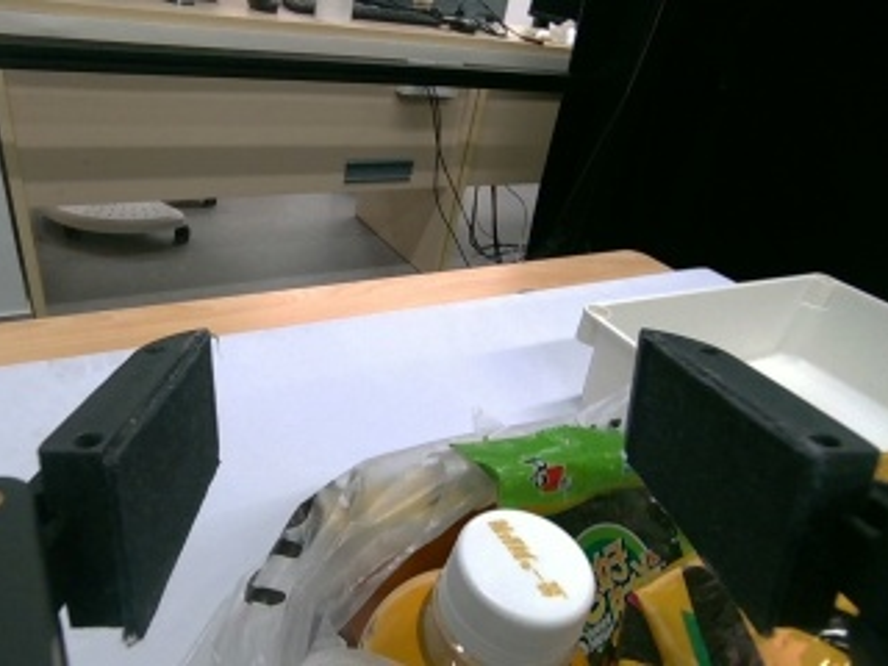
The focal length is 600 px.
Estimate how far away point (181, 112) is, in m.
1.339
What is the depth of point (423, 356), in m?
0.490
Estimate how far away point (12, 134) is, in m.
1.218
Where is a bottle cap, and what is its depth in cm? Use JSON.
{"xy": [509, 575], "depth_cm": 12.1}
